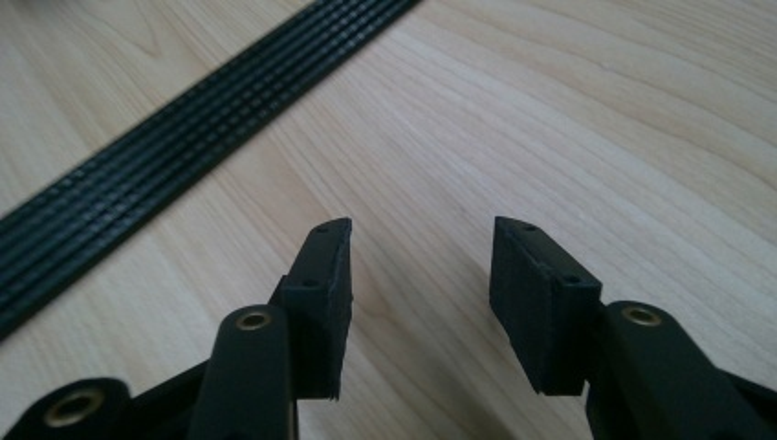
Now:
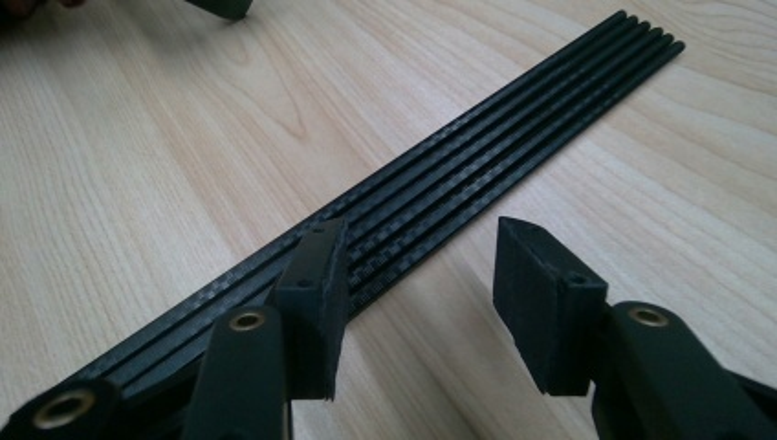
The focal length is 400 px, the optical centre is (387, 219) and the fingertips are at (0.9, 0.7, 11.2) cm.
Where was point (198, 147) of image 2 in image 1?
[63, 71]
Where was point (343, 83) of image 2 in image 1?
[193, 6]
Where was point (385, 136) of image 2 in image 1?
[226, 44]
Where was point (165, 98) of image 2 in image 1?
[33, 34]
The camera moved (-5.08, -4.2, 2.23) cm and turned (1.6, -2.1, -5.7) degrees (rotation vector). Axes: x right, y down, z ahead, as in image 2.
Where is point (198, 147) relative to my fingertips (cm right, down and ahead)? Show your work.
Same point in image 1: (63, 71)
Lens distortion: small
Without the rotation = (63, 71) rotated by (-1.6, 2.1, 5.7) degrees = (105, 58)
Parallax in x = 105 - 198 = -93 px
Pixels from centre = 105 - 387 = -282 px
Depth = (focal length · move right - pixels from centre · move ahead) / parallax = (400 · (-5.08) - (-282) · 2.23) / (-93) = (-2032 - (-628.86)) / (-93) = -1403.14 / (-93) = 15.1 cm
Right of the camera = (x - centre x) · depth / focal length = (198 - 387) · 15.1 / 400 = -7.1 cm
Down from the camera = (y - centre y) · depth / focal length = (147 - 219) · 15.1 / 400 = -2.7 cm
From the fingertips = (right, down, depth) - fingertips = (-7.1, -2.7, 15.1) - (0.9, 0.7, 11.2) = (-8.0, -3.4, 3.9) cm
Between the fingers? no
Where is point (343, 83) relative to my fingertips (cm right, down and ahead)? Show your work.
Same point in image 1: (193, 6)
Lens distortion: small
Without the rotation = (193, 6) rotated by (-1.6, 2.1, 5.7) degrees = (234, 6)
Parallax in x = 234 - 343 = -109 px
Pixels from centre = 234 - 387 = -153 px
Depth = (focal length · move right - pixels from centre · move ahead) / parallax = (400 · (-5.08) - (-153) · 2.23) / (-109) = (-2032 - (-341.19)) / (-109) = -1690.81 / (-109) = 15.5 cm
Right of the camera = (x - centre x) · depth / focal length = (343 - 387) · 15.5 / 400 = -1.7 cm
Down from the camera = (y - centre y) · depth / focal length = (83 - 219) · 15.5 / 400 = -5.3 cm
From the fingertips = (right, down, depth) - fingertips = (-1.7, -5.3, 15.5) - (0.9, 0.7, 11.2) = (-2.6, -6.0, 4.3) cm
Between the fingers? no
